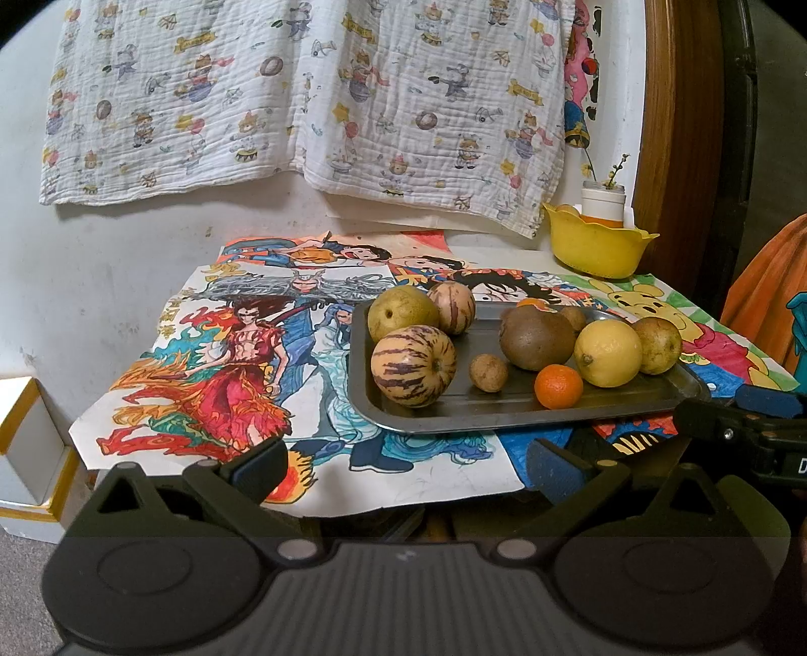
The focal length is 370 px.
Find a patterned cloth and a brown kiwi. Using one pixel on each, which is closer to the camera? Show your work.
Patterned cloth: at (438, 103), depth: about 51.2 cm
Brown kiwi: at (533, 338), depth: about 26.9 cm
Comparison: 26.9 < 51.2
Answer: brown kiwi
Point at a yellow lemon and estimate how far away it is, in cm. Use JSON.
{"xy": [606, 347], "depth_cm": 25.0}
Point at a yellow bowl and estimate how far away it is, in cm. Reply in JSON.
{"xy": [595, 249], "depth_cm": 54.2}
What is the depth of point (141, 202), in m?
0.483
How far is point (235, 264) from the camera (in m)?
0.435
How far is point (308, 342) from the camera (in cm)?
30.8
